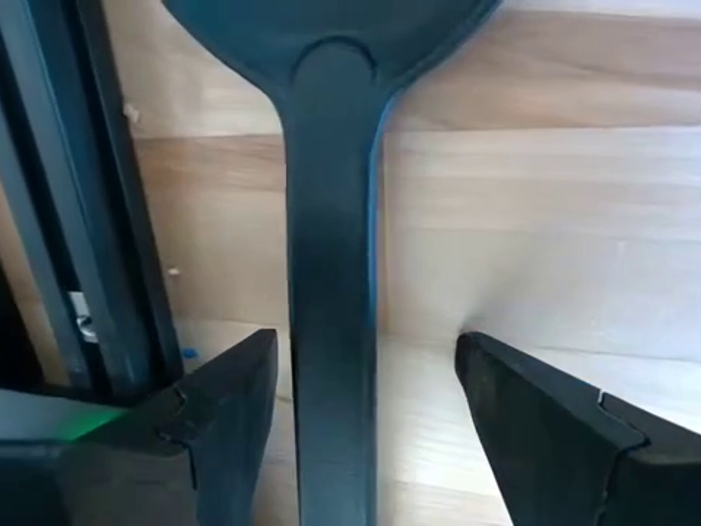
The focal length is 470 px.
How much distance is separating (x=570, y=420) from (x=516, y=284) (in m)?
0.04

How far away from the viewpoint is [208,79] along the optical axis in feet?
0.30

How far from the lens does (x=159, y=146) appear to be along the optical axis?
10.0 cm

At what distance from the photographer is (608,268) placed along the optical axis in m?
0.09

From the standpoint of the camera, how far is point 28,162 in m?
0.10

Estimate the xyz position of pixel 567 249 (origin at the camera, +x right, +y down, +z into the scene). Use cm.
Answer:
(4.2, -0.3, 9.3)

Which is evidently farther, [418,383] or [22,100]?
[418,383]

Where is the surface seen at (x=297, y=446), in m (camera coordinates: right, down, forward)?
(-0.011, 0.038, 0.097)

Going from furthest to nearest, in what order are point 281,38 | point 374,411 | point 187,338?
point 187,338 > point 374,411 > point 281,38

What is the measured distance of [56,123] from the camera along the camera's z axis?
0.09m

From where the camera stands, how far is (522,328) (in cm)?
10.2

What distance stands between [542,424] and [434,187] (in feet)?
0.15

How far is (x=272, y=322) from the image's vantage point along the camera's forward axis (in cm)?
11.4

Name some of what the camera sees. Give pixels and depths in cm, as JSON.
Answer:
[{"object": "black spatula", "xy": [326, 263], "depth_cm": 8.4}]

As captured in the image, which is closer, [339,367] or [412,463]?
[339,367]

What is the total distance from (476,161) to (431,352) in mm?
44

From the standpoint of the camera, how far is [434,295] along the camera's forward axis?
0.10m

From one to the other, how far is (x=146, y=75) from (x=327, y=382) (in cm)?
7.2
